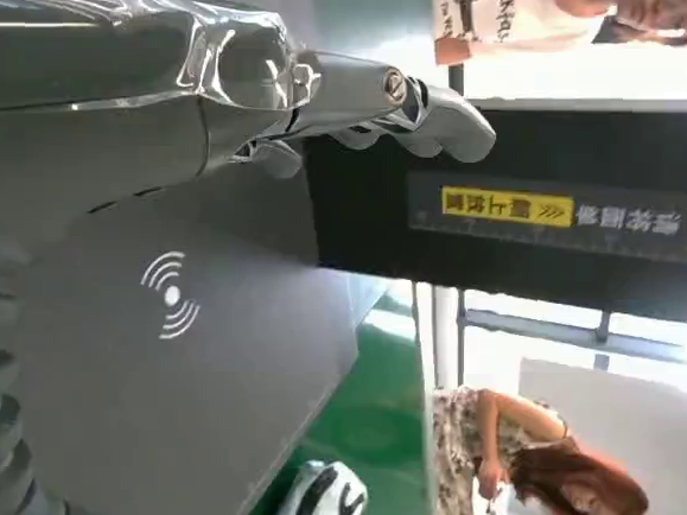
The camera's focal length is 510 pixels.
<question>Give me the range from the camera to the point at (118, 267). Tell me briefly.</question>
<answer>The depth is 272 mm.</answer>
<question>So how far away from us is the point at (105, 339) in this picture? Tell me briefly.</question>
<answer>About 268 mm.</answer>
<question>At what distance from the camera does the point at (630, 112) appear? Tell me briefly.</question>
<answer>Around 299 mm.</answer>
